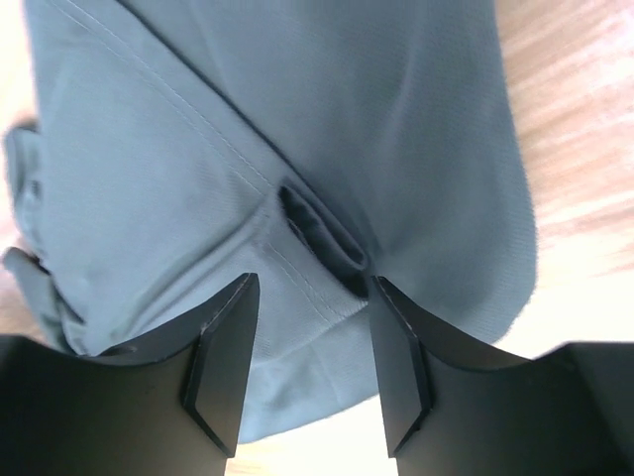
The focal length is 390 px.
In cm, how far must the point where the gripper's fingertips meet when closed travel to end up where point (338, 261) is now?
1.7

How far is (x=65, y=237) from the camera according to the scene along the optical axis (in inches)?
8.39

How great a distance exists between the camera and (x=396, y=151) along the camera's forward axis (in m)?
0.134

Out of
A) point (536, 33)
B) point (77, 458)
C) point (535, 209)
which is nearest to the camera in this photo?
point (77, 458)

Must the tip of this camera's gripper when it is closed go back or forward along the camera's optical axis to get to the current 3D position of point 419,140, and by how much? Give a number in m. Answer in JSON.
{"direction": "back", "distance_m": 0.020}

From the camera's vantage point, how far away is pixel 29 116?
215mm

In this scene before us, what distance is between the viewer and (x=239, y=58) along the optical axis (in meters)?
0.141

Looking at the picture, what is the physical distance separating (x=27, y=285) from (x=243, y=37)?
10.94 inches

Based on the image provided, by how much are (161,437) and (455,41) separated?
4.68 inches

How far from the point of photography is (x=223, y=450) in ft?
0.322

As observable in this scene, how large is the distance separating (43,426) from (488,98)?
0.402ft

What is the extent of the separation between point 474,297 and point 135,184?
156 mm

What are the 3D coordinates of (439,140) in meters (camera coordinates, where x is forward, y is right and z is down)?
(0.126, 0.039, -0.032)

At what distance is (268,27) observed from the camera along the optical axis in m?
0.130

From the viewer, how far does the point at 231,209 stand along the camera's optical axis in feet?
0.537

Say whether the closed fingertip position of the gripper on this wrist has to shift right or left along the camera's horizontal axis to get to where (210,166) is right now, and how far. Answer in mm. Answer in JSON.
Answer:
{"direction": "left", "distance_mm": 42}

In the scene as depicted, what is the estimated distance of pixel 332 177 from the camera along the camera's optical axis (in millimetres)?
151

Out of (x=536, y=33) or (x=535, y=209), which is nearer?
(x=536, y=33)

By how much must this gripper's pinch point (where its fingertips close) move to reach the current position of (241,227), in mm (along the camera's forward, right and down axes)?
(16, -30, -22)

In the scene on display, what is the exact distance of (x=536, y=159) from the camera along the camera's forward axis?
117 mm

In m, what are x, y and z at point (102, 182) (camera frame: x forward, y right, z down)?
(0.189, -0.106, -0.027)

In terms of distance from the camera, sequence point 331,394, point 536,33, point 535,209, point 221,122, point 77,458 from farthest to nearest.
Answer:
point 331,394 > point 221,122 > point 535,209 > point 536,33 > point 77,458

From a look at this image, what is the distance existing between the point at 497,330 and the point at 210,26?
15.5cm

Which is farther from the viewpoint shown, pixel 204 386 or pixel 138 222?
pixel 138 222

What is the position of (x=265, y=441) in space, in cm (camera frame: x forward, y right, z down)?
(29.4, -4.0, 15.5)

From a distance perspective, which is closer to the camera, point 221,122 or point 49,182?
point 221,122

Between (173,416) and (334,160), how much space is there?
0.106 metres
